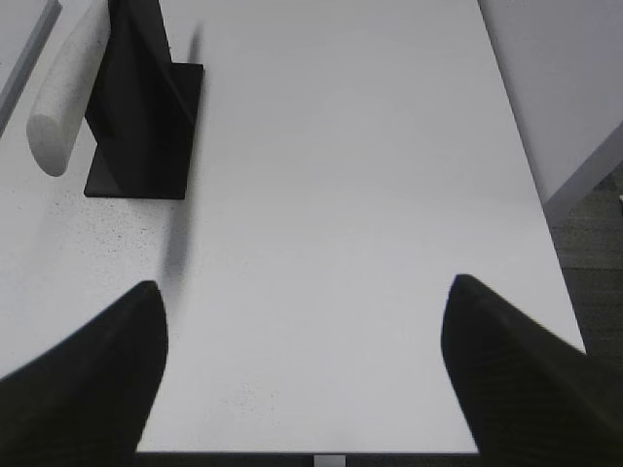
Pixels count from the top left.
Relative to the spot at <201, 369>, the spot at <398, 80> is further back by 148 mm.
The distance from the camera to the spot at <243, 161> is 408 mm.
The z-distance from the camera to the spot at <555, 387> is 73 mm.
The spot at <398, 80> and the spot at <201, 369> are 319 mm apart.
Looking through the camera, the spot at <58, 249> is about 357 mm away.
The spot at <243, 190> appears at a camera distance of 393 mm.
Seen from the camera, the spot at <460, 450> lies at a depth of 306 mm.
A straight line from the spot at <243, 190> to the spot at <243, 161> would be 29 mm long.
